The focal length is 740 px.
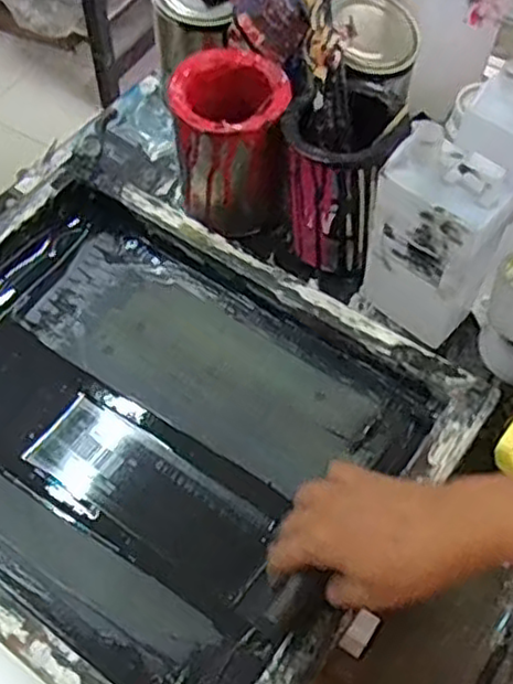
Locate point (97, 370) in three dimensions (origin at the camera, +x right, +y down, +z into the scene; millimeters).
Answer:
(-151, 27, 705)

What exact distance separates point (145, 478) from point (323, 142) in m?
0.346

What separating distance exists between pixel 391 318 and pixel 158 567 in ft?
1.085

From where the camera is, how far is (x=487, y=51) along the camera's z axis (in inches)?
30.38

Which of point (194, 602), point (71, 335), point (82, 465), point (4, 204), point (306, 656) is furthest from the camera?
point (4, 204)

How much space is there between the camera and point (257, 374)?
2.277 ft

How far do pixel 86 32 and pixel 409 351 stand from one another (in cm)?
163.3

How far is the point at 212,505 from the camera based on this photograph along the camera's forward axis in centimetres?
62.2

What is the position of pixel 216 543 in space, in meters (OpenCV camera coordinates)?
(-0.032, 0.164, 0.599)

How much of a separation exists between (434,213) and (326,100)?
7.08 inches

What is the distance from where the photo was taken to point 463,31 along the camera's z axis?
76.7 centimetres

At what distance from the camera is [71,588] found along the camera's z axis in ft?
1.931

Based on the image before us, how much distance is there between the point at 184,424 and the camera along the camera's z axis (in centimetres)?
67.0

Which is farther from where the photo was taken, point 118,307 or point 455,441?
point 118,307

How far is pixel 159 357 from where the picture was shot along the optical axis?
71.2cm

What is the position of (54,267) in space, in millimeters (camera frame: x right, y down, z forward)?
(-212, -78, 786)

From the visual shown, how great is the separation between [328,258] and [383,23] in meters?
0.228

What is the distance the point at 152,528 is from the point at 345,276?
315 mm

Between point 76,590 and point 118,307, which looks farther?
point 118,307

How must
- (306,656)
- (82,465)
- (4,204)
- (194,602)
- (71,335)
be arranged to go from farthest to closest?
1. (4,204)
2. (71,335)
3. (82,465)
4. (194,602)
5. (306,656)

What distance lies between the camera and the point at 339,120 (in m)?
0.691

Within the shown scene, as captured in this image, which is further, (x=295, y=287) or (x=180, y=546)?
(x=295, y=287)

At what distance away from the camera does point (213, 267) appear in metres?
0.746
